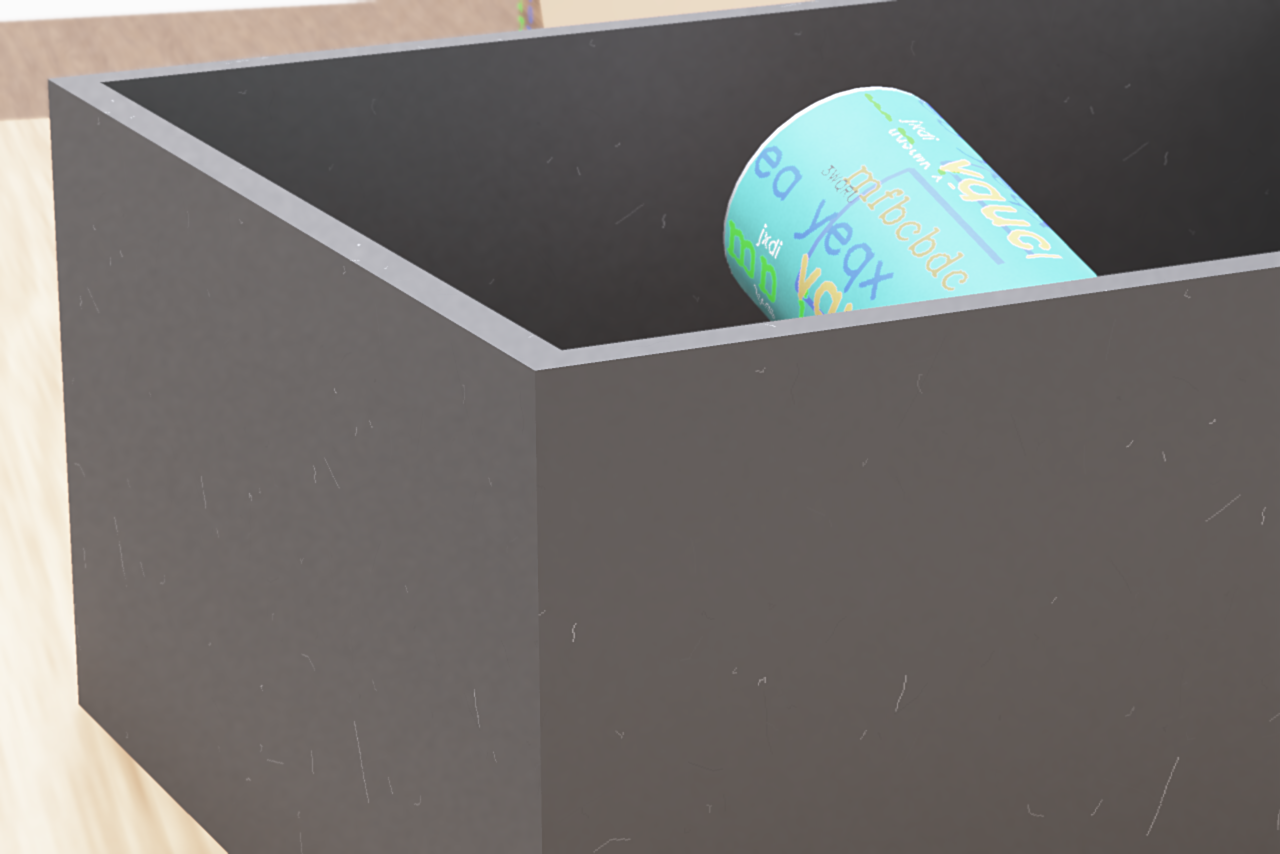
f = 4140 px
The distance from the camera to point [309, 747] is 94.1 centimetres.
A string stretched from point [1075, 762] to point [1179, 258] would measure 36.0 centimetres.
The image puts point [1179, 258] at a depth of 120.9 centimetres.
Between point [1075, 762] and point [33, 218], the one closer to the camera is point [1075, 762].
